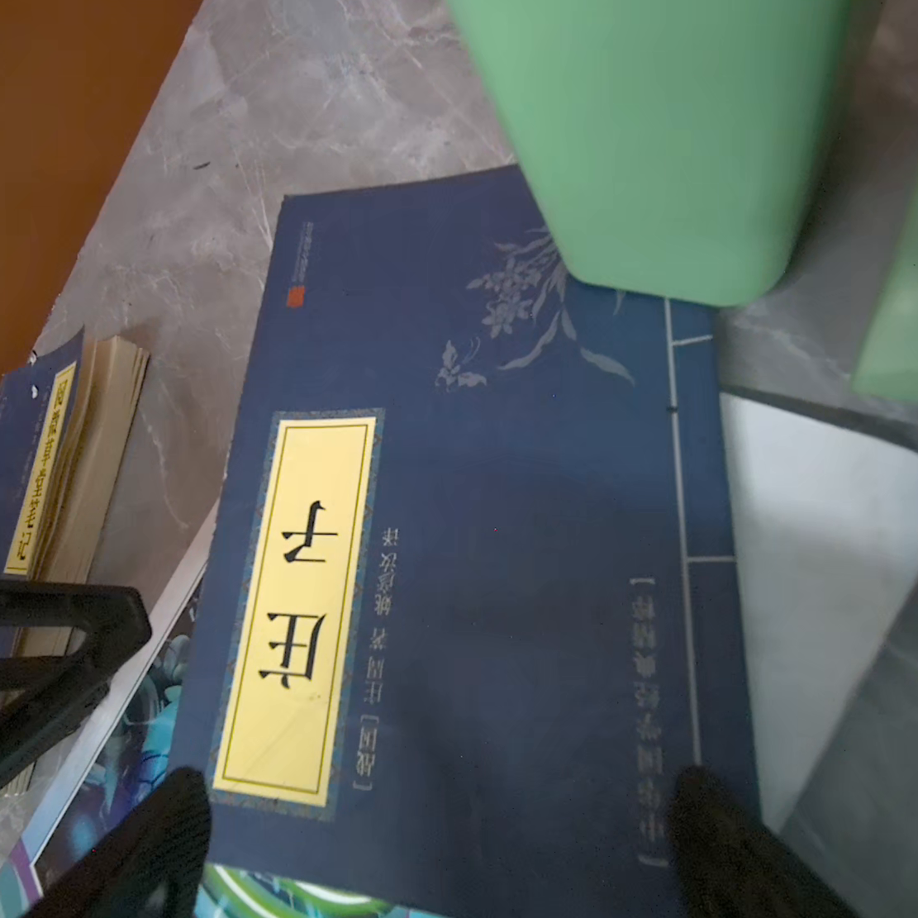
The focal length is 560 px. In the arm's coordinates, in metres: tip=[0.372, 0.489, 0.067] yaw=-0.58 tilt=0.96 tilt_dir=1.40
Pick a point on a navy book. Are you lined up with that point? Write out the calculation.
Navy book: at (478, 599)
Spot straight below the gripper: (493, 780)
Error right in the image: about -0.003 m
Error up in the image: about 0.036 m
Image right, in the arm's axes = (cos(yaw), sin(yaw)) = (cos(-0.58), sin(-0.58)) = (0.836, -0.548)
Image up, in the arm's axes = (-sin(yaw), cos(yaw)) = (0.548, 0.836)
Move = error right * image right + error up * image up = -0.003 * (0.836, -0.548) + 0.036 * (0.548, 0.836) = (0.017, 0.032) m
Target = tip + move = (0.372, 0.489) + (0.017, 0.032) = (0.389, 0.521) m
Distance to move = sqrt(0.017^2 + 0.032^2) = 0.036 m
Lined up (within 0.02 m)? 0.036 >= 0.02, so no
